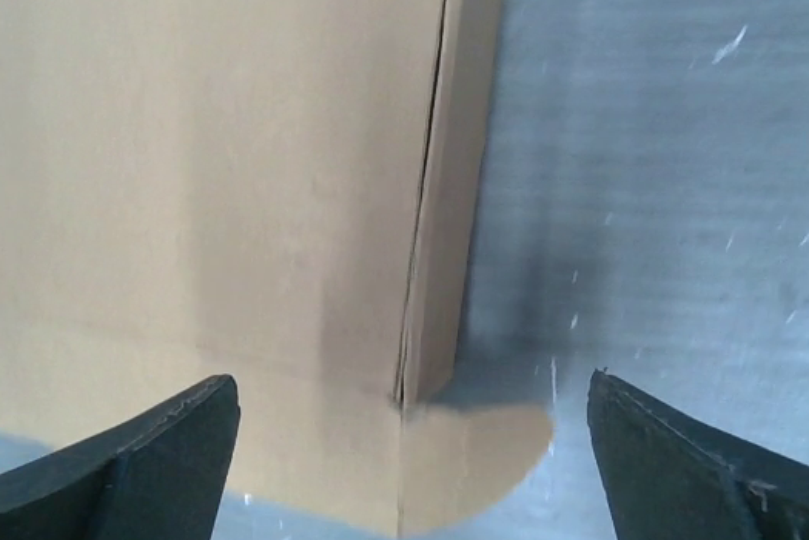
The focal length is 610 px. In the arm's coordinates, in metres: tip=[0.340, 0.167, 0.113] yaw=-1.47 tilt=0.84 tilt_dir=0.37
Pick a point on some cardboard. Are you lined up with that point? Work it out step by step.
Cardboard: at (205, 142)
Going straight down, the gripper lands at: (481, 336)
Error right in the image ≈ -0.090 m
Error up in the image ≈ 0.073 m
Image right, in the arm's axes = (cos(yaw), sin(yaw)) = (cos(-1.47), sin(-1.47)) = (0.101, -0.995)
Image up, in the arm's axes = (-sin(yaw), cos(yaw)) = (0.995, 0.101)
Move = error right × image right + error up × image up = -0.090 × (0.101, -0.995) + 0.073 × (0.995, 0.101) = (0.064, 0.097) m
Goal = tip + move = (0.340, 0.167) + (0.064, 0.097) = (0.404, 0.264) m
Distance to move = √(0.064² + 0.097²) = 0.116 m
Lined up (within 0.02 m)? 0.116 ≥ 0.02, so no
